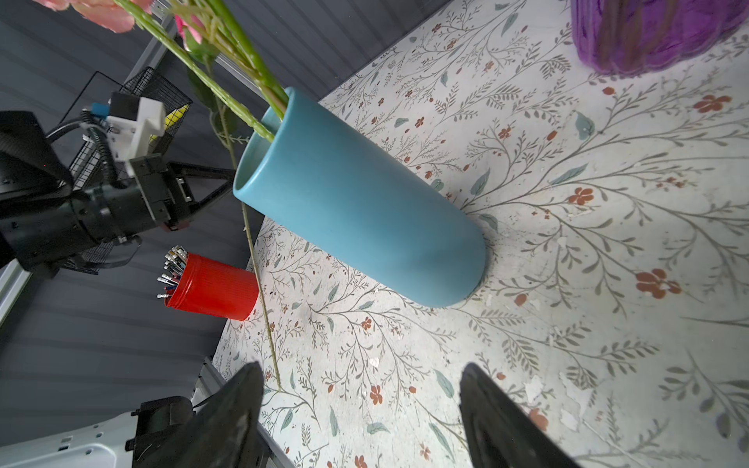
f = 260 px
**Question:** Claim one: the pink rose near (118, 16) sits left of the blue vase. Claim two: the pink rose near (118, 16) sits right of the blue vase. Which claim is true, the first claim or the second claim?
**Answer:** the first claim

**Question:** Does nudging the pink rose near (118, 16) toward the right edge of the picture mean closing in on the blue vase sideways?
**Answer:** yes

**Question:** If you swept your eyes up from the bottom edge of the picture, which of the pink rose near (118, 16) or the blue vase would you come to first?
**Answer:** the blue vase

